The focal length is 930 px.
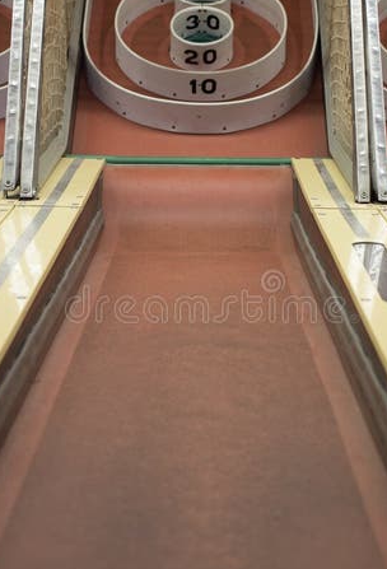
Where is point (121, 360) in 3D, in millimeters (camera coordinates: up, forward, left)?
(-184, 2236, 173)

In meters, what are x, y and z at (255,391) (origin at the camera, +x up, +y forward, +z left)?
(-0.24, 2.08, -0.14)

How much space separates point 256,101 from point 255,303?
129 cm

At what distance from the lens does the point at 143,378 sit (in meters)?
2.15

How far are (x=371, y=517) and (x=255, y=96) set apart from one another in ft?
7.94

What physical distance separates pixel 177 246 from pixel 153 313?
568 millimetres

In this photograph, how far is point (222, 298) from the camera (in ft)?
8.66

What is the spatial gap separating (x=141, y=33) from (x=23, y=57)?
39.7 inches

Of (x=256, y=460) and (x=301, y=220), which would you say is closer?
(x=256, y=460)

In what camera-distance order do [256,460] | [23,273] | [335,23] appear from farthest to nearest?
[335,23]
[23,273]
[256,460]

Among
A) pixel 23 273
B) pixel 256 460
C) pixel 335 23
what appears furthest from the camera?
pixel 335 23

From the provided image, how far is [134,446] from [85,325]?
0.64 meters

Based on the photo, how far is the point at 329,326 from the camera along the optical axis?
2.41 meters

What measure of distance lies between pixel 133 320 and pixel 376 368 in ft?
2.52

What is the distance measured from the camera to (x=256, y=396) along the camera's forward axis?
205cm

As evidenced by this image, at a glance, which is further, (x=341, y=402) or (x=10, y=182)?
(x=10, y=182)

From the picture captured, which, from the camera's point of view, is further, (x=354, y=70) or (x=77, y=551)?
(x=354, y=70)

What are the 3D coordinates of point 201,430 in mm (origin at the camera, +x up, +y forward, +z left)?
(-302, 1913, -17)

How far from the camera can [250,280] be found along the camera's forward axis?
2.77 meters

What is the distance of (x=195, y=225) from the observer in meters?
3.16

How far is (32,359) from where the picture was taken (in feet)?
6.97

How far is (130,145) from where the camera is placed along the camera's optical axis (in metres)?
3.60

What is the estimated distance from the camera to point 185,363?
2219 mm
